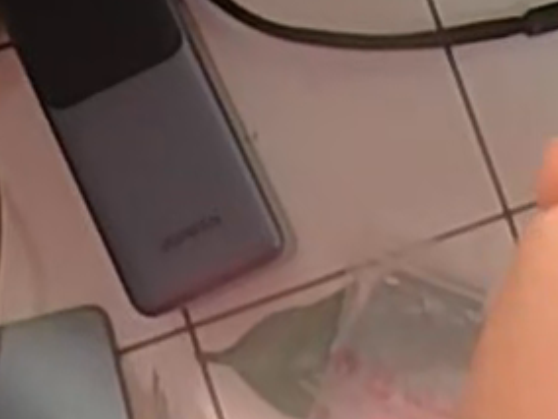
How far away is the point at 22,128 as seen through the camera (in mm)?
466

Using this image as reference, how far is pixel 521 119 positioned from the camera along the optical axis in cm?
44.5

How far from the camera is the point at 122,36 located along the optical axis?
42.0cm

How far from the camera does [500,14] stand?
1.479ft

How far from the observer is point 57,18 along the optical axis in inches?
16.54

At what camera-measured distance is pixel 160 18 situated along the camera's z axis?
1.372 ft

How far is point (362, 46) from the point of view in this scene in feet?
1.50

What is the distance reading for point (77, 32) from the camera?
1.381 ft
